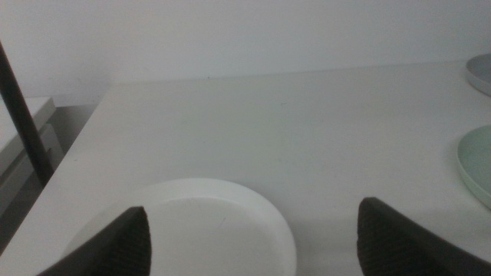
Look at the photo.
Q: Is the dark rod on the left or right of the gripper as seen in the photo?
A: Left
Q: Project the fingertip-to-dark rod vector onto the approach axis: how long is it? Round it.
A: About 26 cm
